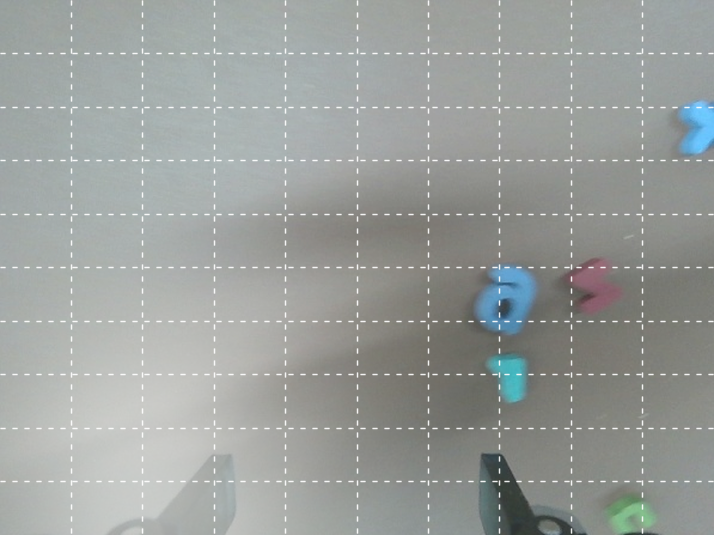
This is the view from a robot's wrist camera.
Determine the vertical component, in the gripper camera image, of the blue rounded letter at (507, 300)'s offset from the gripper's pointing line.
Up: 0.052 m

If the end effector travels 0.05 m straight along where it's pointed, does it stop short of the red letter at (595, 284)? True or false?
True

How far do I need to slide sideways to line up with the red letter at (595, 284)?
Right: 0.117 m

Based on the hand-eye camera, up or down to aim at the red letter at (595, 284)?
Up

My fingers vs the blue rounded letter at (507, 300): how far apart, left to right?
Right: 0.072 m

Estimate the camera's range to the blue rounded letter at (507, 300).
0.235 m

